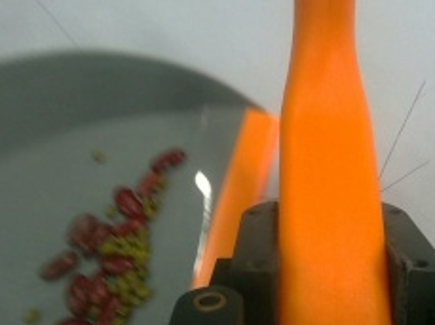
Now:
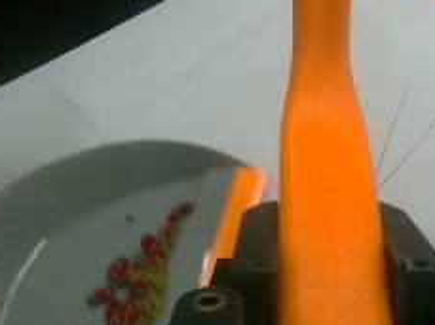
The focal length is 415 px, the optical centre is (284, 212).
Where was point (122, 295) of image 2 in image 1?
[89, 269]
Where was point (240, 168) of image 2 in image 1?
[248, 109]
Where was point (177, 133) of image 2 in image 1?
[164, 43]
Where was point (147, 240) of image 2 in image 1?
[122, 194]
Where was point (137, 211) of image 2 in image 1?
[109, 149]
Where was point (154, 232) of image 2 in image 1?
[133, 185]
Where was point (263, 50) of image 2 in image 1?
out of view
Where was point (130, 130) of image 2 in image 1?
[98, 27]
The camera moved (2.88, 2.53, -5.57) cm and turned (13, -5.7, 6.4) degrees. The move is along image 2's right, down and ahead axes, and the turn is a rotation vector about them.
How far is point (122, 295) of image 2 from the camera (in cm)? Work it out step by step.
In image 1: (89, 269)
Lens distortion: small
Corrected for the turn = (89, 269) rotated by (-13, 5.7, -6.4) degrees = (140, 385)
Shift in y = 385 - 295 = 90 px
Pixels from centre = 385 - 212 = 173 px
Depth = (focal length · move down - pixels from centre · move ahead) / shift = (415 · 2.53 - 173 · (-5.57)) / 90 = (1049.95 - (-963.61)) / 90 = 2013.56 / 90 = 22.4 cm
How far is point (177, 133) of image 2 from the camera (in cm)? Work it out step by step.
In image 1: (164, 43)
Lens distortion: small
Corrected for the turn = (164, 43) rotated by (-13, 5.7, -6.4) degrees = (202, 158)
Shift in x = 202 - 177 = 25 px
Pixels from centre = 202 - 284 = -82 px
Depth = (focal length · move right - pixels from centre · move ahead) / shift = (415 · 2.88 - (-82) · (-5.57)) / 25 = (1195.2 - 456.74) / 25 = 738.46 / 25 = 29.5 cm
